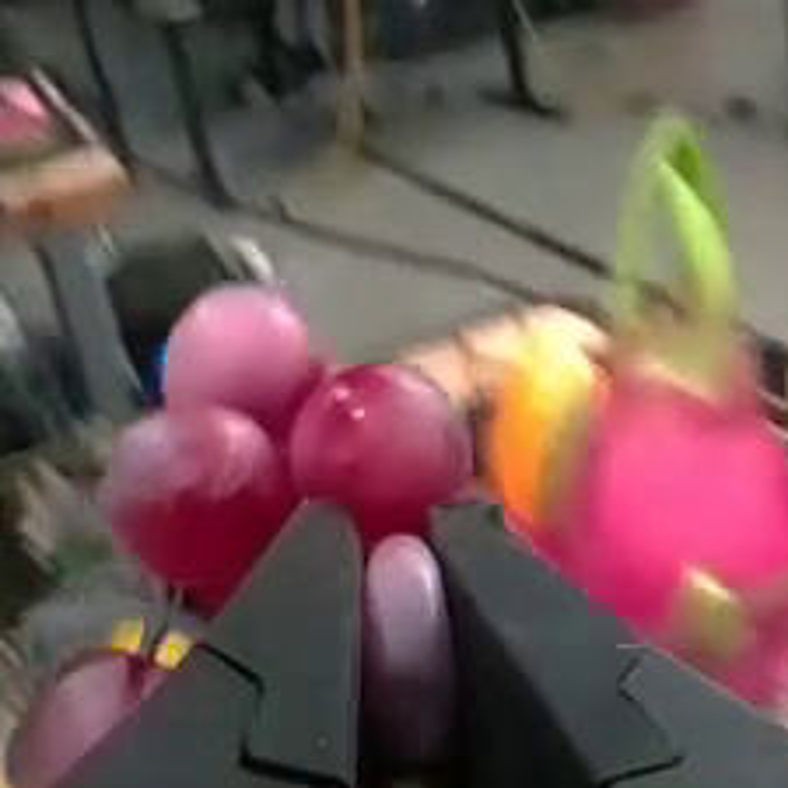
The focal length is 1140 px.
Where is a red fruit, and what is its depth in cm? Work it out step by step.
Pixel: (194, 499)
Endpoints: (141, 559), (251, 422)
Size in pixels = √((251 - 141)² + (559 - 422)²) = 176 px
True size ≈ 1.8 cm
Distance from the camera = focal length · true size / size in pixels = 1140 · 1.8 / 176 = 11.7 cm
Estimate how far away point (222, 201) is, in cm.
417.2
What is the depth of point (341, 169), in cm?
423.2
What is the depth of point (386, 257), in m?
3.333
